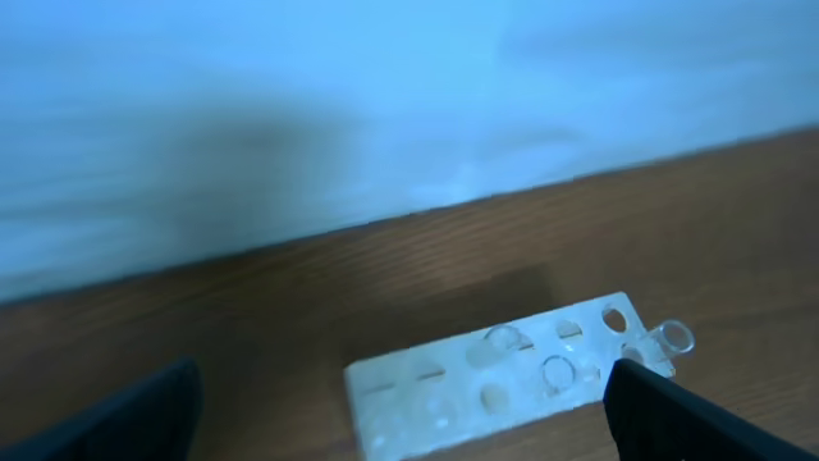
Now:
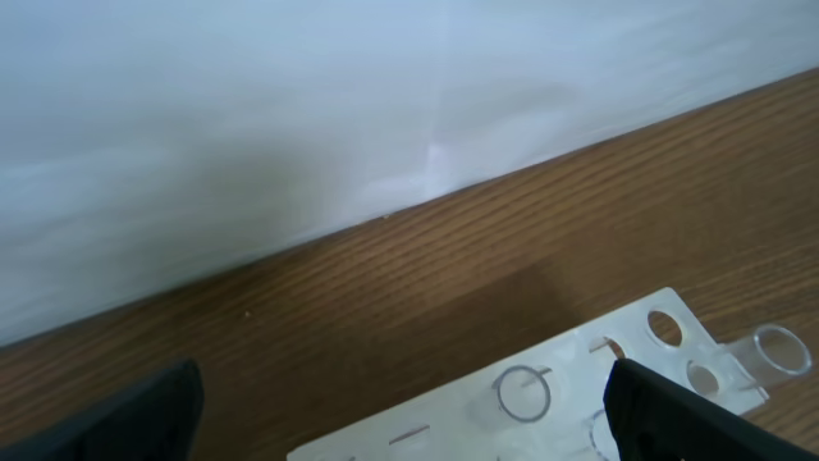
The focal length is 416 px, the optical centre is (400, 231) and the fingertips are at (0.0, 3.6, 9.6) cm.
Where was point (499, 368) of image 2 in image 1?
[490, 328]
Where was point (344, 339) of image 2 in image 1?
[379, 304]
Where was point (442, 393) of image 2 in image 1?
[451, 342]
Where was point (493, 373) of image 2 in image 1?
[486, 330]
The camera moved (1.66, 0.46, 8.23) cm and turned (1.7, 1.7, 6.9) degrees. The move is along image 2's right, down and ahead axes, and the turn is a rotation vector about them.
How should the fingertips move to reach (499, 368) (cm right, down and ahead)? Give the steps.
Same point in image 1: (490, 328)
Lens distortion: small
Without the rotation = (490, 328) rotated by (-1.7, -1.7, -6.9) degrees = (489, 330)
Parallax in y = 330 - 368 = -38 px
Pixels from centre = 330 - 231 = 99 px
Depth = (focal length * move down - pixels from centre * move ahead) / parallax = (416 * 0.46 - 99 * 8.23) / (-38) = (191.36 - 814.77) / (-38) = -623.41 / (-38) = 16.4 cm
Right of the camera = (x - centre x) * depth / focal length = (499 - 400) * 16.4 / 416 = 3.9 cm
Down from the camera = (y - centre y) * depth / focal length = (368 - 231) * 16.4 / 416 = 5.4 cm
From the fingertips = (right, down, depth) - fingertips = (3.9, 5.4, 16.4) - (0.0, 3.6, 9.6) = (3.9, 1.8, 6.8) cm
Between the fingers? no
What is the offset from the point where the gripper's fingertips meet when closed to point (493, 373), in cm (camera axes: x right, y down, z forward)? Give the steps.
Same point in image 1: (486, 330)
Lens distortion: small
Without the rotation = (486, 330) rotated by (-1.7, -1.7, -6.9) degrees = (486, 332)
Parallax in y = 332 - 373 = -41 px
Pixels from centre = 332 - 231 = 101 px
Depth = (focal length * move down - pixels from centre * move ahead) / parallax = (416 * 0.46 - 101 * 8.23) / (-41) = (191.36 - 831.23) / (-41) = -639.87 / (-41) = 15.6 cm
Right of the camera = (x - centre x) * depth / focal length = (493 - 400) * 15.6 / 416 = 3.5 cm
Down from the camera = (y - centre y) * depth / focal length = (373 - 231) * 15.6 / 416 = 5.3 cm
From the fingertips = (right, down, depth) - fingertips = (3.5, 5.3, 15.6) - (0.0, 3.6, 9.6) = (3.5, 1.7, 6.0) cm
Between the fingers? no
